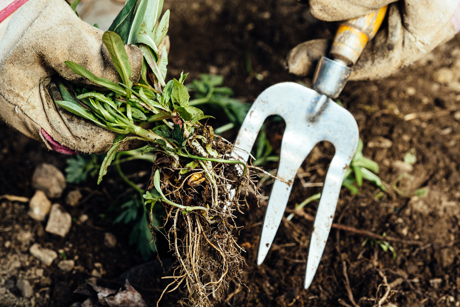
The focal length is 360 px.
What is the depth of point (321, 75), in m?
0.27
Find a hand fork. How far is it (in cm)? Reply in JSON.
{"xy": [308, 133], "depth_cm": 27.4}
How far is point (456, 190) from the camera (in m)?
0.33
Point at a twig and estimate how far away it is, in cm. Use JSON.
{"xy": [355, 229], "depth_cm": 30.4}
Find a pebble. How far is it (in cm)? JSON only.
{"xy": [48, 180], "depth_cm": 31.7}
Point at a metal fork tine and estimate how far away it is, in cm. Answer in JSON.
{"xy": [280, 188], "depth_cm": 26.2}
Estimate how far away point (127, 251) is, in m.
0.30
